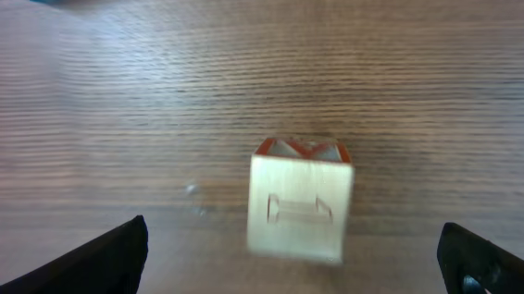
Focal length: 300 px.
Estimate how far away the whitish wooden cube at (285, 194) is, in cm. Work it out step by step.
Physical size: about 2.8 cm
Edge pixels: (250, 189), (348, 203)
Size in the image = sqrt((348 - 250)^2 + (203 - 189)^2) = 99 px
Distance from the camera = focal length * physical size / size in the image = 300 * 2.8 / 99 = 8.5 cm
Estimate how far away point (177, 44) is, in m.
0.143
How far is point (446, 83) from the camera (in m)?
0.136
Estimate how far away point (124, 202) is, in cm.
15.9
